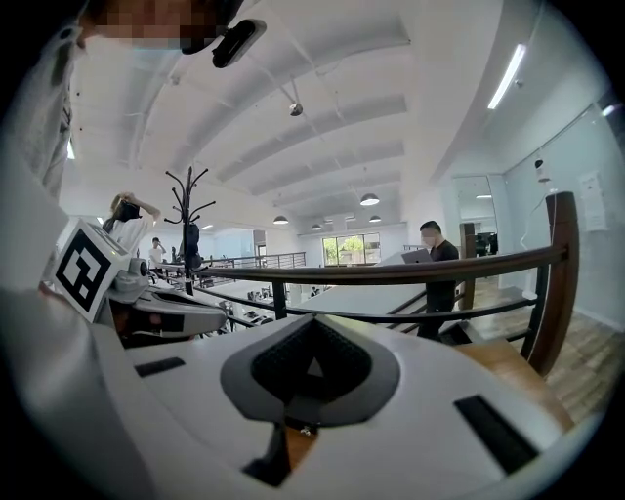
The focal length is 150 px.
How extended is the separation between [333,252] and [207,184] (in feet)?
17.657

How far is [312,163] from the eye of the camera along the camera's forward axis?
406.2 cm

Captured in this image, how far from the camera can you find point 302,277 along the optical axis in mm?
700

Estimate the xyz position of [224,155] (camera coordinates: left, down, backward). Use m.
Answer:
(2.429, -2.408, -3.209)

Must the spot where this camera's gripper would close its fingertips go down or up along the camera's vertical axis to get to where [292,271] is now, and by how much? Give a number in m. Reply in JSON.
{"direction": "down", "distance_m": 0.080}

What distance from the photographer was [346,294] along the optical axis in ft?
7.110

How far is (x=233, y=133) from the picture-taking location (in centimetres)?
255.6

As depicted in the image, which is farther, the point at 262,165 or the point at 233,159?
the point at 262,165

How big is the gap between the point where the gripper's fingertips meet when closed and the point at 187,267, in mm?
1038

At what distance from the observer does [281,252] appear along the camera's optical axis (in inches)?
224.89

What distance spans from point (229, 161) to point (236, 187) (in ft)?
4.516

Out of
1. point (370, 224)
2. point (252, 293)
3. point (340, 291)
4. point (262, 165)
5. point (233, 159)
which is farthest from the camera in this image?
point (370, 224)

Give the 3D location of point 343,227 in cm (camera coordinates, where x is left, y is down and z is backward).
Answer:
(-115.7, -76.6, -592.4)

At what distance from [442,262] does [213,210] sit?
5732mm

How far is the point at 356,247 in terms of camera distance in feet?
18.937

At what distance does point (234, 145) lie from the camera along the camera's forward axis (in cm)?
297.3

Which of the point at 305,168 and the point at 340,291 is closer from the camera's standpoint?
the point at 340,291

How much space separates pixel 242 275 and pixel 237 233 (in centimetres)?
539.8

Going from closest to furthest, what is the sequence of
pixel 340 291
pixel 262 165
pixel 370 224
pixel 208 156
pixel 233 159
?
pixel 340 291, pixel 208 156, pixel 233 159, pixel 262 165, pixel 370 224

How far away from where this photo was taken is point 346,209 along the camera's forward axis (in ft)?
20.207

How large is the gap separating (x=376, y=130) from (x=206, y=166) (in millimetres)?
4639

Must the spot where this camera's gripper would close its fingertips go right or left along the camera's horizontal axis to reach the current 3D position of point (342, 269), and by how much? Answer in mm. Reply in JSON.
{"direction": "right", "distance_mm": 127}

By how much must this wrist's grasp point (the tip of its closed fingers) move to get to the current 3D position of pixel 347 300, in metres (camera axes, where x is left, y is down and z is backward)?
(-0.495, 0.777, -2.023)

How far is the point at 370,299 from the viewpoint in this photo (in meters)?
1.989

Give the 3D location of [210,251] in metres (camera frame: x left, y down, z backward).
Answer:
(4.002, 0.221, -4.944)

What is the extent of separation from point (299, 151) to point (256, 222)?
301.4 centimetres

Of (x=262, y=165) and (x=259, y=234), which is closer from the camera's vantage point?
(x=262, y=165)
